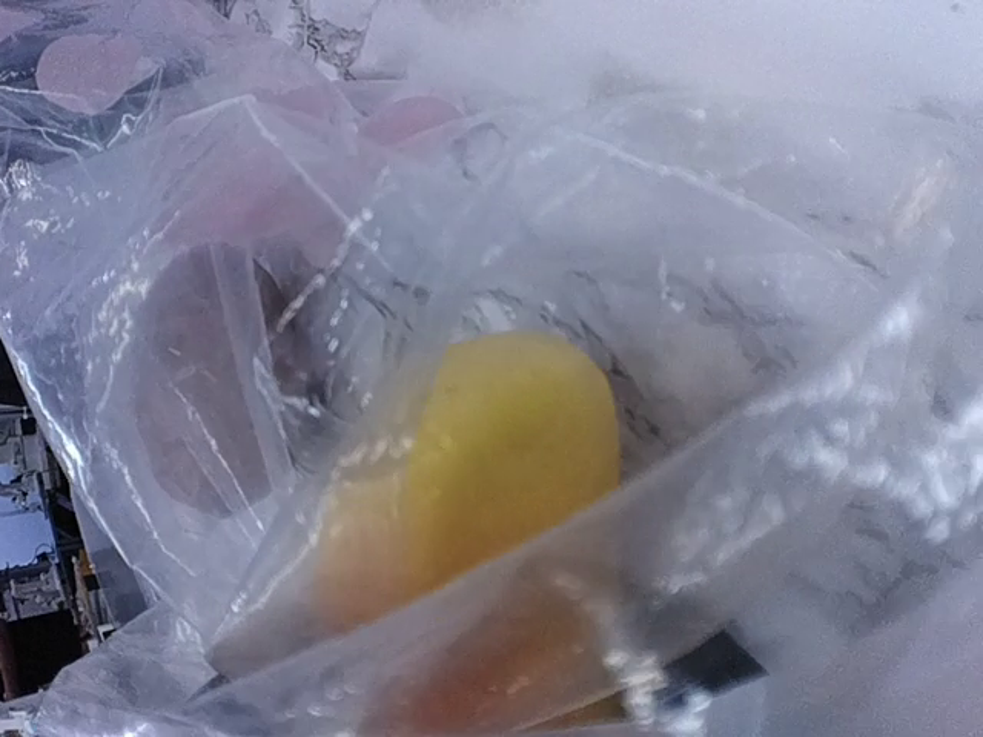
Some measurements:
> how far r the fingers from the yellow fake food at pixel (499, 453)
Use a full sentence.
Right now, the yellow fake food at pixel (499, 453) is 4.0 cm from the gripper tips.
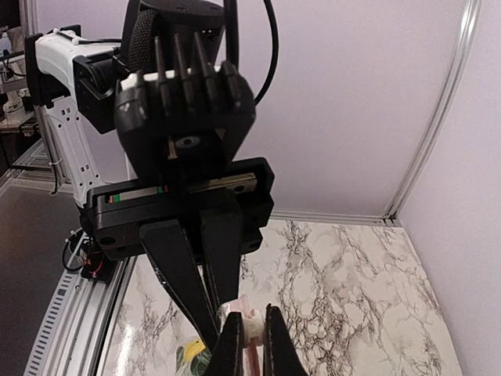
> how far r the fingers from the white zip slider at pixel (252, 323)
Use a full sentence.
Right now, the white zip slider at pixel (252, 323) is 0.3 cm from the gripper tips.
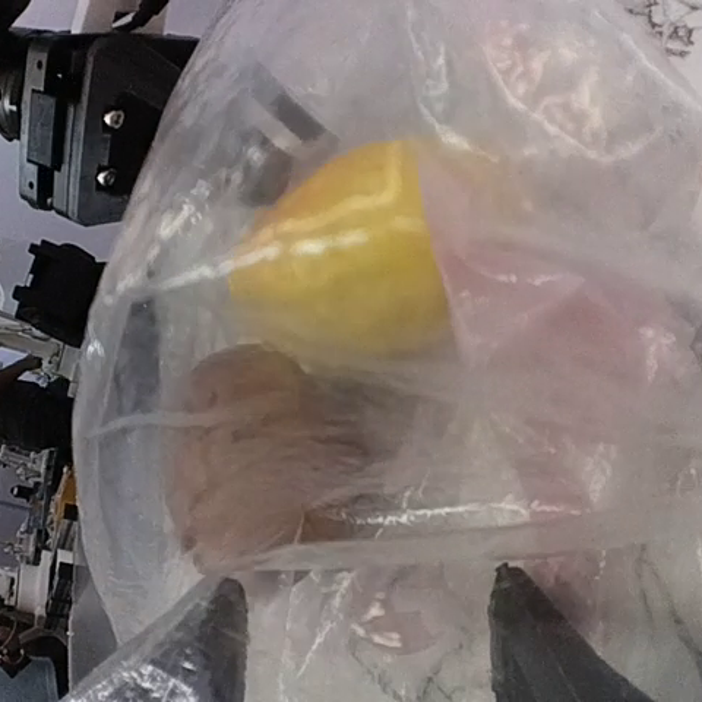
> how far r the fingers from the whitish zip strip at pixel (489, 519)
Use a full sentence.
Right now, the whitish zip strip at pixel (489, 519) is 3.5 cm from the gripper tips.
